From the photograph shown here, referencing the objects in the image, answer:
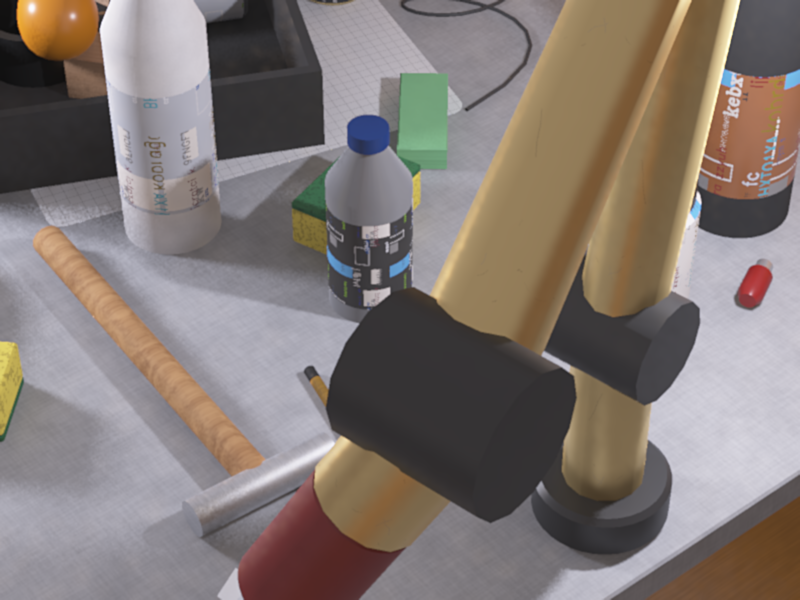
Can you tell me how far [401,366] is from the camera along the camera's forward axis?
80.7 cm

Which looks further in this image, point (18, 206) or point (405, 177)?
point (18, 206)

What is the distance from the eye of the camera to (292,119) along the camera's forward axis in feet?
5.340

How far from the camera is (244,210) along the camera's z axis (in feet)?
5.220

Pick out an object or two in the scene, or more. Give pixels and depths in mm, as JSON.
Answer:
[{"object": "plug", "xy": [755, 283], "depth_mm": 1496}, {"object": "bottle", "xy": [368, 220], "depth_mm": 1425}]

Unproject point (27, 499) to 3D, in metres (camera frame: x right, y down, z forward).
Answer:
(-0.254, 0.136, 1.365)

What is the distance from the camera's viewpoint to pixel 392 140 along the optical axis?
5.437 ft

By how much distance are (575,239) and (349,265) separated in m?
0.611

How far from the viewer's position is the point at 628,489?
131.6 centimetres

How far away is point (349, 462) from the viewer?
842mm

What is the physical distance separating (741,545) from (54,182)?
0.899 meters

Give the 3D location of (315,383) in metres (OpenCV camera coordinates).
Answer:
(-0.061, 0.060, 1.437)

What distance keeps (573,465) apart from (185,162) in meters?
0.392

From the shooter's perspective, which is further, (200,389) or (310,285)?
(310,285)

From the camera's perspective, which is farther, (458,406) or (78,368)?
(78,368)

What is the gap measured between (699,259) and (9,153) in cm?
54.7

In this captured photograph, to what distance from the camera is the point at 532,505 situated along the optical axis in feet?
4.433

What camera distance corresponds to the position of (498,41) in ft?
5.778
